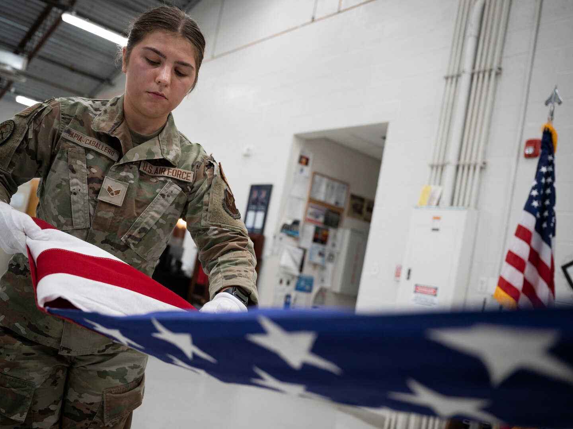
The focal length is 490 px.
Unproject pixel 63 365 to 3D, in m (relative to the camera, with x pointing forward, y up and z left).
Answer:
(1.23, -0.38, 0.56)

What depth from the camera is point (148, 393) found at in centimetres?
370

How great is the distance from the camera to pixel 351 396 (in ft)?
2.09

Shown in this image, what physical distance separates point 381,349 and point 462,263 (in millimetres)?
3672

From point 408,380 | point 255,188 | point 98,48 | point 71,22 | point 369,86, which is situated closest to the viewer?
point 408,380

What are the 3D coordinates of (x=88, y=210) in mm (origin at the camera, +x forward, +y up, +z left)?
(1257, 11, 509)

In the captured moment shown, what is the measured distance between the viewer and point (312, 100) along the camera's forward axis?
599 centimetres

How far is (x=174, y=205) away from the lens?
1.34 metres

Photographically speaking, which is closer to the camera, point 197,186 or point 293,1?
point 197,186

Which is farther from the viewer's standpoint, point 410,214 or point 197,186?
point 410,214

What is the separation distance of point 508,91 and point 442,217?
1.17m

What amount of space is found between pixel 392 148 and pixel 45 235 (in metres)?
4.24

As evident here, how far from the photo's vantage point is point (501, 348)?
0.46 metres

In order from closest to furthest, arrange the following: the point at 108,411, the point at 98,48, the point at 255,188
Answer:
the point at 108,411 < the point at 255,188 < the point at 98,48

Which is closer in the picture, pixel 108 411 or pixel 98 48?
pixel 108 411

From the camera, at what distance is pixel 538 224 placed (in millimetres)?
3183

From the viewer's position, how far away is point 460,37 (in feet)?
14.7

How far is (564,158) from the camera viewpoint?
12.0 feet

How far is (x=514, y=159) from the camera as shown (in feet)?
12.9

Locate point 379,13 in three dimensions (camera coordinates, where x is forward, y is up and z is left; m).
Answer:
(5.47, 2.22, -1.03)

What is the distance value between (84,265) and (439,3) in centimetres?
478

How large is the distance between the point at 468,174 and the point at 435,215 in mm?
457

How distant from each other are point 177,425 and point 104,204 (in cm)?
230
